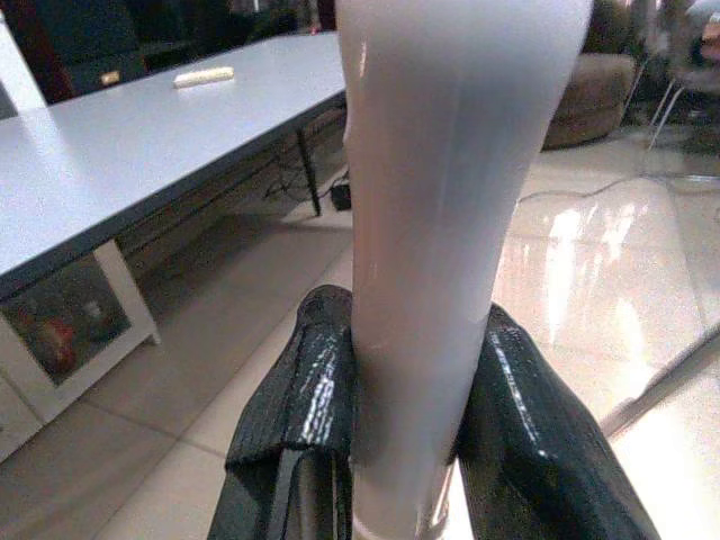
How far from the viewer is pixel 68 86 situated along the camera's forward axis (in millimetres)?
1010

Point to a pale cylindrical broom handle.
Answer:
(450, 225)

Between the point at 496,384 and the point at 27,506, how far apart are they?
45.02 inches

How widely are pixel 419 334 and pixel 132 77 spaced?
1.33 metres

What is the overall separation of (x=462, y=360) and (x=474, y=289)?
1.2cm

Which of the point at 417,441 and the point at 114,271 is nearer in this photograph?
the point at 417,441

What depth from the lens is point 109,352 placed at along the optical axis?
3.738 feet

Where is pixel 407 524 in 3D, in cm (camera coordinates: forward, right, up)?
(9.0, 0.9, -5.0)

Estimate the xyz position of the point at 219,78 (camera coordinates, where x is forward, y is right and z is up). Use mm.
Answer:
(908, -281, 388)

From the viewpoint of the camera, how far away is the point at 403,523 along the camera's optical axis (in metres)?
0.09

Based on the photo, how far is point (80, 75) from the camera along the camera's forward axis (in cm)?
104.6

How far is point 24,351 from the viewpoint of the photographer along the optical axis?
966mm

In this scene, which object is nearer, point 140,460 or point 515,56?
point 515,56

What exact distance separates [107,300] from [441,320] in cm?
127.7

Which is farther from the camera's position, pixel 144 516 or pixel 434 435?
pixel 144 516

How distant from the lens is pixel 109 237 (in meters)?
0.40

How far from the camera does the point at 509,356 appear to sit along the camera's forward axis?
7.1cm

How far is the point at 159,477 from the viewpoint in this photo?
2.965ft
